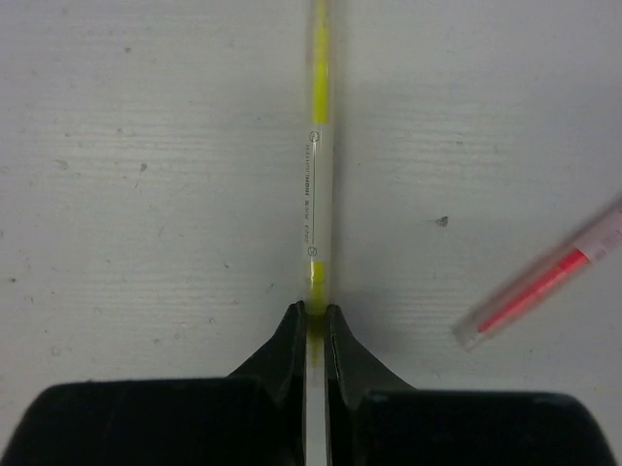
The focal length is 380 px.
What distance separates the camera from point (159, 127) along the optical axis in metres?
0.140

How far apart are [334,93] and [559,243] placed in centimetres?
9.8

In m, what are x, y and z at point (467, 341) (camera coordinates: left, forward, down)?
(-0.059, 0.150, 0.040)

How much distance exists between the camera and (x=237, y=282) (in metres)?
0.151

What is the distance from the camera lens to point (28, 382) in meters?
0.170

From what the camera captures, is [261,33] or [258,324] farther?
[258,324]

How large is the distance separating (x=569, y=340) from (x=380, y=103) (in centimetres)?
11.6

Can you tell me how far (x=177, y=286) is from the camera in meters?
0.154

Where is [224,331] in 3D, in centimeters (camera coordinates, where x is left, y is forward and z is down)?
(3.8, 15.7, 3.8)

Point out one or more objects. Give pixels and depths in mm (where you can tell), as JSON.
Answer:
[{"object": "slim yellow pen", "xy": [318, 184], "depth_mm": 134}, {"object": "clear barrel", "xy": [544, 286]}]

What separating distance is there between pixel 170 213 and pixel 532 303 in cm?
14.2

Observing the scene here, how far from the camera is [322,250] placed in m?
0.138

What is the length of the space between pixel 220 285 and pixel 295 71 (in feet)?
0.280

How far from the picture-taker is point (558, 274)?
141 millimetres

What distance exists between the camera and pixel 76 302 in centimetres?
15.9

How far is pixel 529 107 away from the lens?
0.129 m

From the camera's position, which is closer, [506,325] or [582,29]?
[582,29]
